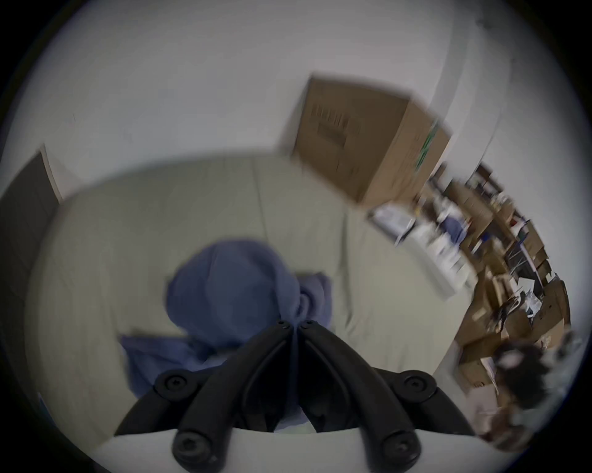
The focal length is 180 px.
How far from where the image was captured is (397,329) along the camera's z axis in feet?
1.081

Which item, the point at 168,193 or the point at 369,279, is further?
the point at 168,193

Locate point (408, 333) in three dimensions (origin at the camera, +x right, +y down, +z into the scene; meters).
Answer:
(0.270, 0.233, 0.326)

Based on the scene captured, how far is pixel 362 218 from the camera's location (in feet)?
1.946

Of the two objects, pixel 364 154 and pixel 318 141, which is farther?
pixel 318 141

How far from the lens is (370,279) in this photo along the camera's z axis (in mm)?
414

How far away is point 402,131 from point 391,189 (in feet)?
0.919

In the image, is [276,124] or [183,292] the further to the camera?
[276,124]

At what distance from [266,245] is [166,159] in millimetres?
693

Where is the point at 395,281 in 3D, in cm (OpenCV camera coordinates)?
(27.5, 12.3, 42.9)

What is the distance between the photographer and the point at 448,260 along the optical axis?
0.455 metres

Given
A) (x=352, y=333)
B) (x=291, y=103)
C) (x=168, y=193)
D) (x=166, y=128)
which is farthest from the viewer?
(x=291, y=103)

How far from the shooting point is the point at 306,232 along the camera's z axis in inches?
18.77

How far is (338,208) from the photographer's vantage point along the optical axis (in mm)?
598

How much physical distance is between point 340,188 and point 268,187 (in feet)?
1.002

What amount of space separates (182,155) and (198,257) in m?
0.637

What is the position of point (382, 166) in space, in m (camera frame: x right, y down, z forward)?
(0.302, -0.250, 0.535)

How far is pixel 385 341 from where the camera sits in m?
0.304

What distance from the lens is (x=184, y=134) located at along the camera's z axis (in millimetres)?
630

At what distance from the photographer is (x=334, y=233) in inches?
19.65

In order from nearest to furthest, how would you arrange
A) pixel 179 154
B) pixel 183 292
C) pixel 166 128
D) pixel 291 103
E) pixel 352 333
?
pixel 183 292
pixel 352 333
pixel 166 128
pixel 179 154
pixel 291 103

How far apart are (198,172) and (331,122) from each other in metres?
0.588

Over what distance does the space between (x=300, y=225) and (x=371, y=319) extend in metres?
0.305
